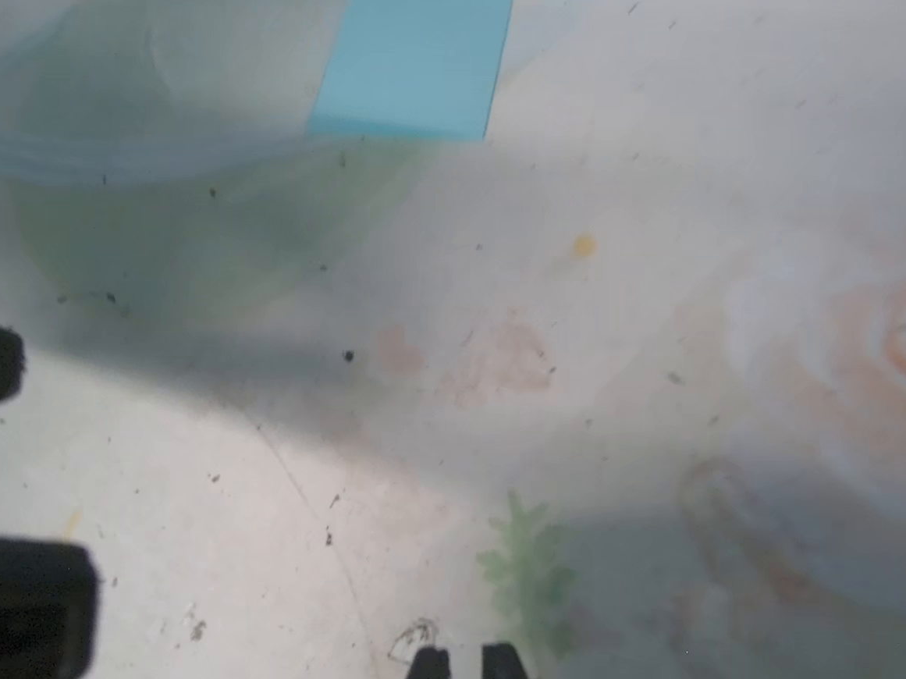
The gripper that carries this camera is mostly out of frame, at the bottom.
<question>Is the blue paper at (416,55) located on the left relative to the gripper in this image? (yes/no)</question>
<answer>Yes</answer>
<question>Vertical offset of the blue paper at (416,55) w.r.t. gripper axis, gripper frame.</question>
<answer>9.7 centimetres up</answer>
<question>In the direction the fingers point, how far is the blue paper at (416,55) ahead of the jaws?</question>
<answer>14.7 centimetres</answer>
